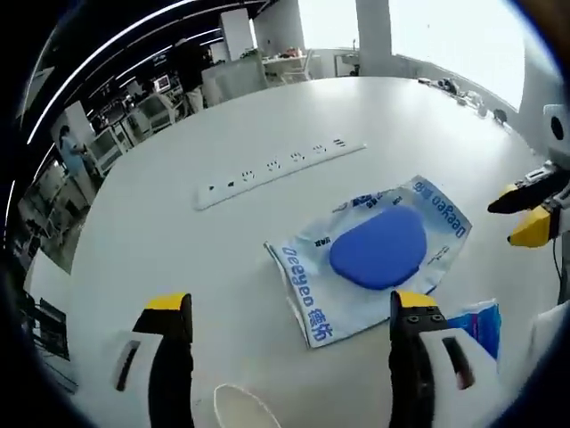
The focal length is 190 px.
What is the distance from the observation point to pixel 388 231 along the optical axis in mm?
173

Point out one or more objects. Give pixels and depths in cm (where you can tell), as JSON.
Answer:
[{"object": "white power strip", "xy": [280, 169], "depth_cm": 28.1}, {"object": "white pouch", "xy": [301, 257], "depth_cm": 16.9}, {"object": "white bench", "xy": [160, 214], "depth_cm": 25.7}, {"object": "small blue packet", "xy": [479, 323]}]

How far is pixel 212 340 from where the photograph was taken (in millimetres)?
137

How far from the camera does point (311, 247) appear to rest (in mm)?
178

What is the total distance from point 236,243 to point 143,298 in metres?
0.151

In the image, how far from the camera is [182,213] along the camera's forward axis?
250mm

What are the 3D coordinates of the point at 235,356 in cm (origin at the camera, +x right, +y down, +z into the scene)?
(-5.0, 12.9, 12.7)

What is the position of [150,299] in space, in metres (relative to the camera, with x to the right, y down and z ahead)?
(-0.173, 0.107, 0.165)

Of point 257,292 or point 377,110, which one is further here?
point 377,110

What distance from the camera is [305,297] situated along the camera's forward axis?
144 mm

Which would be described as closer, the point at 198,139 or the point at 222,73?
the point at 198,139

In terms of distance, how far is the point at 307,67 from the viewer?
195.2 centimetres

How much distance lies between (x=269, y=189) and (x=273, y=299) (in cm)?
14.7

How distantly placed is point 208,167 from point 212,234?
0.159m

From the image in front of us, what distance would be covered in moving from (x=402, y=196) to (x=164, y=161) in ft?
1.634

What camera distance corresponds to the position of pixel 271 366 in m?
0.119

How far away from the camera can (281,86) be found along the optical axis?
675mm

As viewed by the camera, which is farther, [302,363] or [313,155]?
[313,155]
